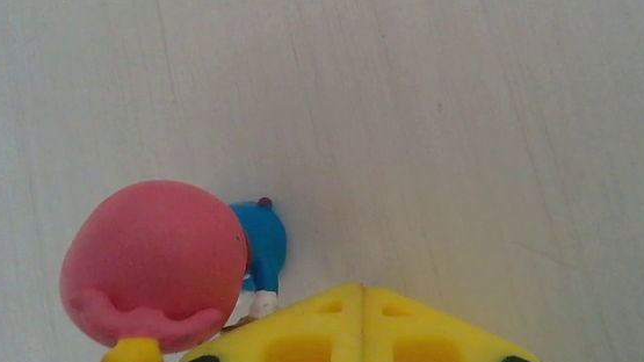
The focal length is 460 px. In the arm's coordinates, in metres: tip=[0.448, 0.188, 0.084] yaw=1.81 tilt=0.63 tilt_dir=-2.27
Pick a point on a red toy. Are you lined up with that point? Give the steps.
Red toy: pixel (157, 261)
Going straight down, the gripper lands at: (368, 304)
Gap right in the picture ≈ -0.018 m
Gap up in the picture ≈ 0.016 m
Picture right, in the arm's axes = (cos(yaw), sin(yaw)) = (cos(1.81), sin(1.81)) = (-0.237, 0.972)
Picture up, in the arm's axes = (-sin(yaw), cos(yaw)) = (-0.972, -0.237)
Move = gap right · picture right + gap up · picture up = -0.018 · (-0.237, 0.972) + 0.016 · (-0.972, -0.237) = (-0.011, -0.021) m
New position = tip + move = (0.448, 0.188) + (-0.011, -0.021) = (0.437, 0.167) m
Distance to move = √((-0.011)² + (-0.021)²) = 0.024 m
Lined up (within 0.02 m)? 0.024 ≥ 0.02, so no
